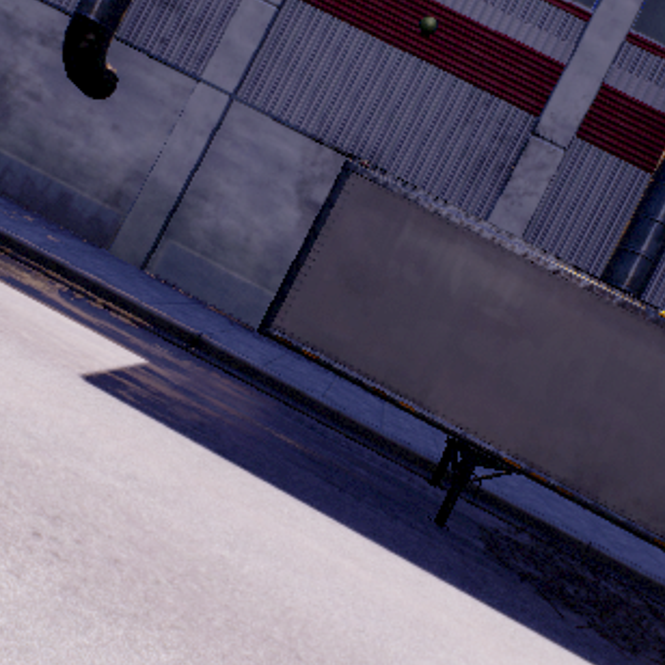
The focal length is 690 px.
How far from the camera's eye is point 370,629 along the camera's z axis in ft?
19.3

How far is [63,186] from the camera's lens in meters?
17.6

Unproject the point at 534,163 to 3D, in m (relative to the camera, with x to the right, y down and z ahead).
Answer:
(4.97, -4.19, 16.40)

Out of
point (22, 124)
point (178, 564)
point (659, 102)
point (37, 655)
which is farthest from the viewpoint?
point (22, 124)

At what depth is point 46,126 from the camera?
17.6 meters

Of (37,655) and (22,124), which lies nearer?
(37,655)

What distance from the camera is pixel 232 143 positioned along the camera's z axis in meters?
17.2

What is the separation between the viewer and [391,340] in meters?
9.63

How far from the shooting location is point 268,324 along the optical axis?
32.3 feet

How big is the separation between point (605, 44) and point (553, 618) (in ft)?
44.5

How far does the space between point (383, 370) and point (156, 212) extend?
9.79 m

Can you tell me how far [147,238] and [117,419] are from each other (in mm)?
10557

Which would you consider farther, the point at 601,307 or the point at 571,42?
the point at 571,42

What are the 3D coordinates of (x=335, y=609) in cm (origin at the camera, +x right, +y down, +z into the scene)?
(4, 224, 590)

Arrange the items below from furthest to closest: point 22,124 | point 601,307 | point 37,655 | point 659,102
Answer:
point 22,124 → point 659,102 → point 601,307 → point 37,655

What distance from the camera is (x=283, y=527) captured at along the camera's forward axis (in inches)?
275

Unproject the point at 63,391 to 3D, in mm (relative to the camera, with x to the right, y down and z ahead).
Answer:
(-2830, 591, 7531)

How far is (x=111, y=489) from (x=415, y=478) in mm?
6821

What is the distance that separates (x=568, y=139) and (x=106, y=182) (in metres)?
11.6

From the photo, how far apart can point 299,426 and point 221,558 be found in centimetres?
550

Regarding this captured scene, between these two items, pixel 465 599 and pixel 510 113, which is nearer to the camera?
pixel 465 599

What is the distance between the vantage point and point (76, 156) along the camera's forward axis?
17.5 m

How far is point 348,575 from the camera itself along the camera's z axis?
263 inches
